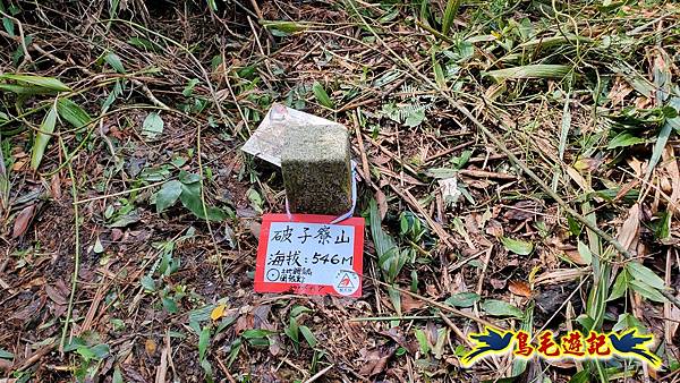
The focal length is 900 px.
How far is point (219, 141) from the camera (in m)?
1.959
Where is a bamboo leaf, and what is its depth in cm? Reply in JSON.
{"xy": [663, 138], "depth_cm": 181.5}
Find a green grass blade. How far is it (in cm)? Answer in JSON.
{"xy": [530, 71], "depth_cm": 199.0}
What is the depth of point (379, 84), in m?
2.039
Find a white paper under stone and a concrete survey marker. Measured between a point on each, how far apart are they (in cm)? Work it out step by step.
White paper under stone: at (305, 250), depth ≈ 175.7 cm
Concrete survey marker: at (306, 159), depth ≈ 166.5 cm
Difference across the image ≈ 17.5 cm
Depth difference = 175.7 - 166.5 = 9.2 cm
Total distance = √(difference across the image² + depth difference²) = √(17.5² + 9.2²) = 19.8 cm
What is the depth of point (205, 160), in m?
1.922
